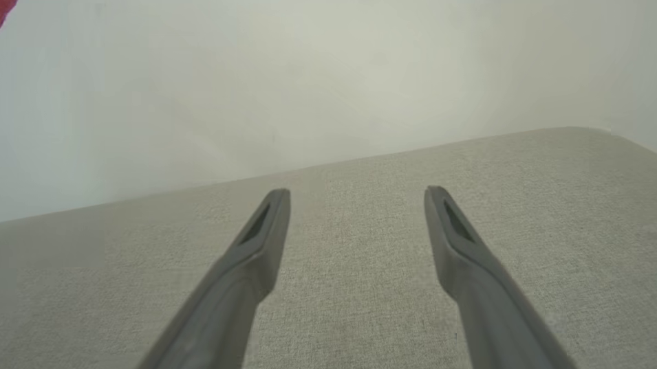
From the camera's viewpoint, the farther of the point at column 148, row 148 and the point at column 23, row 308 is the point at column 148, row 148.
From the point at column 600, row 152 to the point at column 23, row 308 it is 57.2 cm.
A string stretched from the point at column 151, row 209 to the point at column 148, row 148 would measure 25.3 cm.
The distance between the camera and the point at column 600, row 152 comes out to 33.6 cm.
